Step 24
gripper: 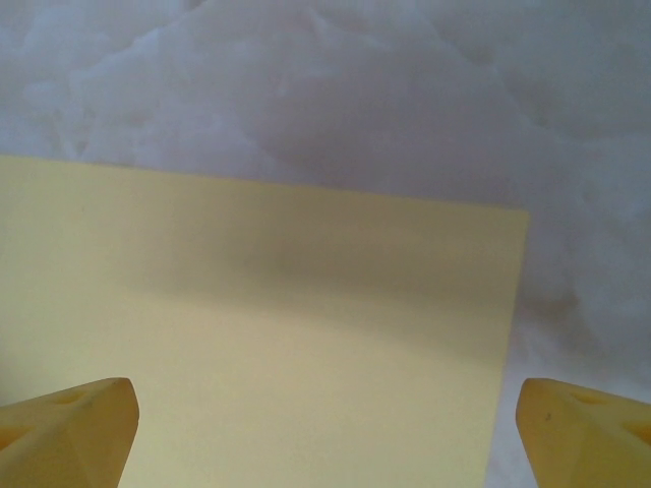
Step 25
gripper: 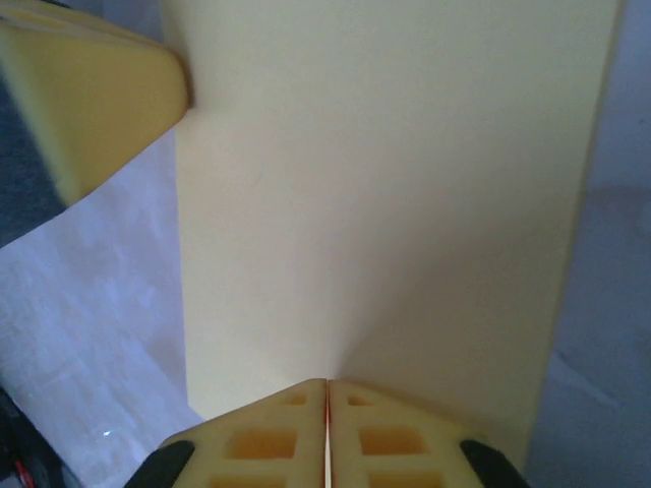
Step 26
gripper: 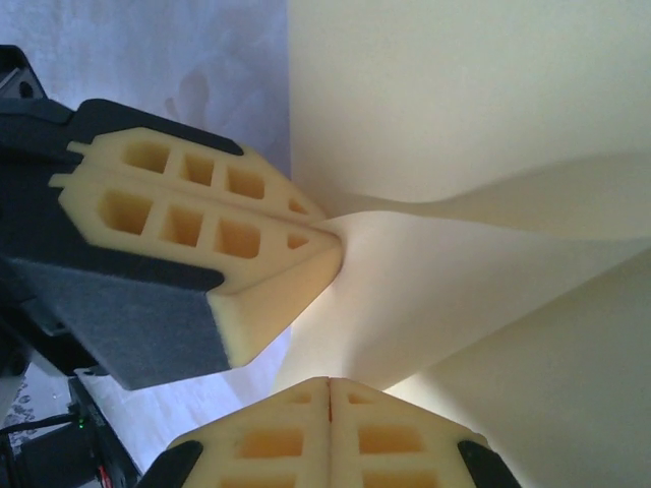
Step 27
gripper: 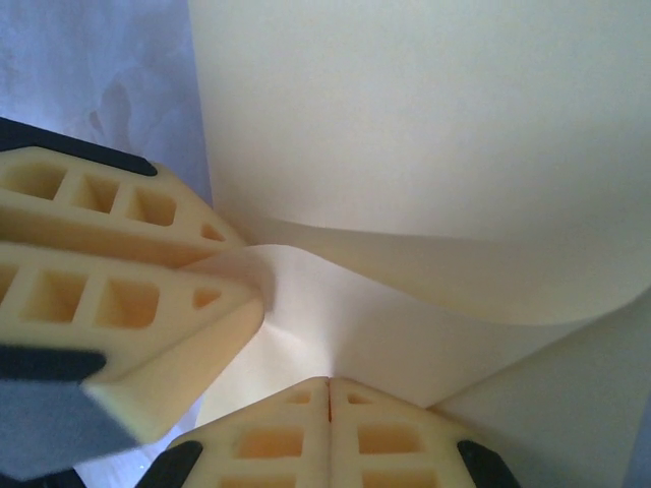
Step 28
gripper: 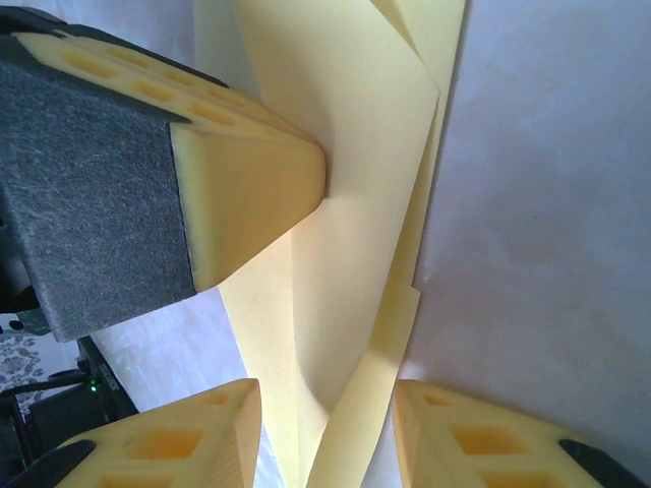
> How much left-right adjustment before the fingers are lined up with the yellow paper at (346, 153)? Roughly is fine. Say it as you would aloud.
Four millimetres right
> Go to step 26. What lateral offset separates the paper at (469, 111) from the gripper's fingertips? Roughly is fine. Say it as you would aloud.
Twenty-eight millimetres right
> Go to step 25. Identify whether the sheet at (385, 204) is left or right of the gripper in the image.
Right
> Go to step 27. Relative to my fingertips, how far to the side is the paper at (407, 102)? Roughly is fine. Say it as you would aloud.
Thirteen millimetres right
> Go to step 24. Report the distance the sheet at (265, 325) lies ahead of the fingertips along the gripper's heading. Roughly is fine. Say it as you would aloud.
Thirty-seven millimetres
